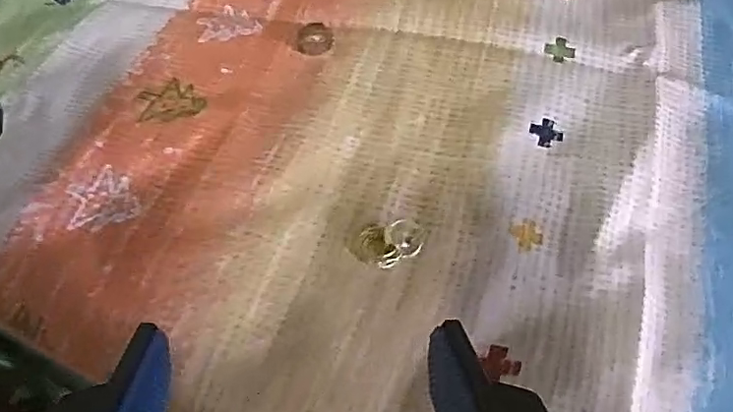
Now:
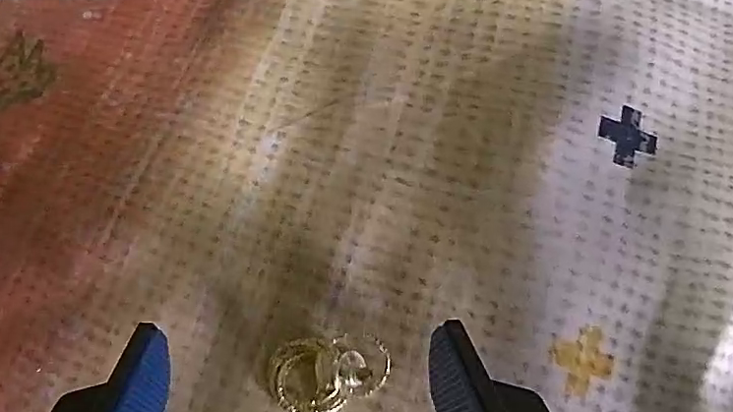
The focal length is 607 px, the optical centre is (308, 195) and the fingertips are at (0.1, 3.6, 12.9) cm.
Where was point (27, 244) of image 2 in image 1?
[199, 190]
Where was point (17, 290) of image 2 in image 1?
[193, 214]
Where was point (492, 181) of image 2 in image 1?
[473, 153]
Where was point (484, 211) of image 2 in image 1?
[469, 168]
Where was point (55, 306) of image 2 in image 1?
[223, 220]
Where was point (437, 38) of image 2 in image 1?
[441, 89]
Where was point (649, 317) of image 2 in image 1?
[561, 215]
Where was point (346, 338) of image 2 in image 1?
[398, 226]
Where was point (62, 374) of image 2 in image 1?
[230, 254]
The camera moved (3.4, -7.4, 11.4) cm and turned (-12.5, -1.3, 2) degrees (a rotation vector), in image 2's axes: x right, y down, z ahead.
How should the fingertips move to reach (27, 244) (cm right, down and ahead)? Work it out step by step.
Same point in image 1: (199, 190)
Lens distortion: large, but it has little effect on this depth
Without the rotation = (199, 190) rotated by (12.5, 1.3, -2) degrees = (208, 59)
Parallax in y = 59 - 244 = -185 px
Pixels from centre = 59 - 195 = -136 px
Depth = (focal length * move down - pixels from centre * move ahead) / parallax = (607 * (-7.4) - (-136) * 11.4) / (-185) = (-4491.8 - (-1550.4)) / (-185) = -2941.4 / (-185) = 15.9 cm
Right of the camera ≈ -8.0 cm
Down from the camera ≈ 1.4 cm
From the fingertips = (right, down, depth) - fingertips = (-8.0, 1.4, 15.9) - (0.1, 3.6, 12.9) = (-8.1, -2.2, 3.0) cm
Is that point where the fingertips would close? no
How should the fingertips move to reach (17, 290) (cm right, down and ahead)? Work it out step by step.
Same point in image 1: (193, 214)
Lens distortion: large, but it has little effect on this depth
Without the rotation = (193, 214) rotated by (12.5, 1.3, -2) degrees = (204, 84)
Parallax in y = 84 - 290 = -206 px
Pixels from centre = 84 - 195 = -111 px
Depth = (focal length * move down - pixels from centre * move ahead) / parallax = (607 * (-7.4) - (-111) * 11.4) / (-206) = (-4491.8 - (-1265.4)) / (-206) = -3226.4 / (-206) = 15.7 cm
Right of the camera ≈ -8.3 cm
Down from the camera ≈ 2.7 cm
From the fingertips = (right, down, depth) - fingertips = (-8.3, 2.7, 15.7) - (0.1, 3.6, 12.9) = (-8.4, -0.9, 2.8) cm
Is that point where the fingertips would close? no
